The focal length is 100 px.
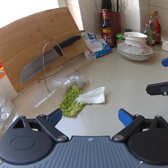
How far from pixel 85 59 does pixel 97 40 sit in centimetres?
12.4

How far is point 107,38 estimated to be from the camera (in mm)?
503

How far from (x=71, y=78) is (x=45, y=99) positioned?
115 millimetres

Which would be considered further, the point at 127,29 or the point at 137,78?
the point at 127,29

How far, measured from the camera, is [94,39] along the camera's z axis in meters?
0.474

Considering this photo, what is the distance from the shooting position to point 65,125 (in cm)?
22.2

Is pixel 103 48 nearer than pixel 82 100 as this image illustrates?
No

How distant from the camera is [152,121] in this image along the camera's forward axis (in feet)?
0.248

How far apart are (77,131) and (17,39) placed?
13.79 inches

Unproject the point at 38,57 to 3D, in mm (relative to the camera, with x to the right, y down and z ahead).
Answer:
(-160, -94, 302)

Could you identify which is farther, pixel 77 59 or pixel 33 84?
pixel 77 59

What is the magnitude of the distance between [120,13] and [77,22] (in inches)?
11.99

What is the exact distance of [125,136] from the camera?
0.190 feet

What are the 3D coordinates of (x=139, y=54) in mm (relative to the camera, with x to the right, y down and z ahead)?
(228, -123, 342)

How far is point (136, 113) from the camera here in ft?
0.686

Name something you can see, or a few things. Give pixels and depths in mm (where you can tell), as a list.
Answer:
- cabbage leaf (78, 100): 264 mm
- crumpled clear plastic wrap (71, 82)
- beige counter (124, 80): 310 mm

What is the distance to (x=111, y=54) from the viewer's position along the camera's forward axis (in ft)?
1.571

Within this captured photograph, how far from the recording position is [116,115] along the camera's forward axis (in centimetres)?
21.8
